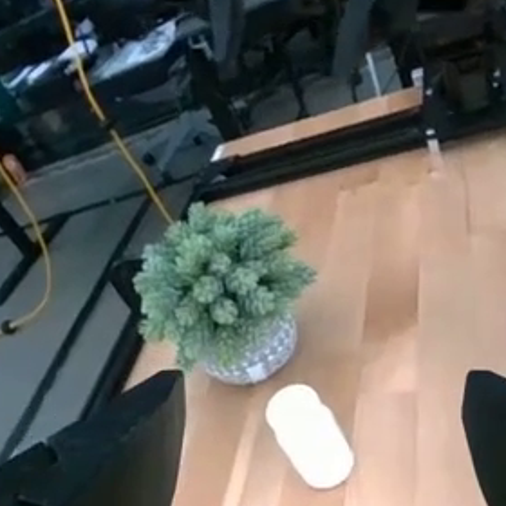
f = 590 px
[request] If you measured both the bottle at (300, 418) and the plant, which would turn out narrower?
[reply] The bottle.
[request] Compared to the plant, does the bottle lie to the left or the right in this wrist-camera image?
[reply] Right.
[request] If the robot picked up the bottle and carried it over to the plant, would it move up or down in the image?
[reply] Up.
